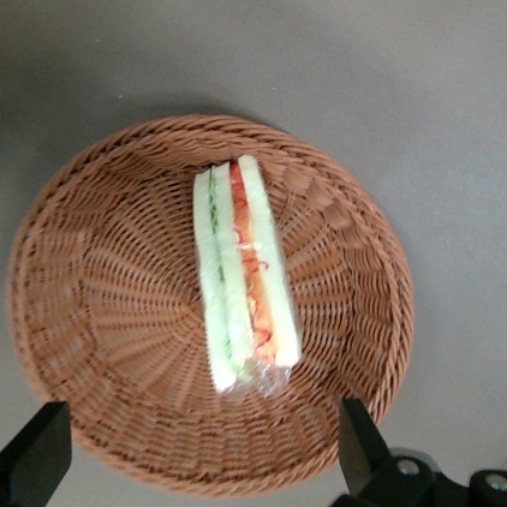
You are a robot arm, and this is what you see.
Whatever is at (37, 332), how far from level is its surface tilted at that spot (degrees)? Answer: 61°
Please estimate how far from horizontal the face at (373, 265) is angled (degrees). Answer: 64°
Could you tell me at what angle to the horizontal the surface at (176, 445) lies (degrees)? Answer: 55°
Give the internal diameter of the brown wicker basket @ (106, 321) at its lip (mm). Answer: 276 mm
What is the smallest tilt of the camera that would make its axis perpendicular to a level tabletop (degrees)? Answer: 17°
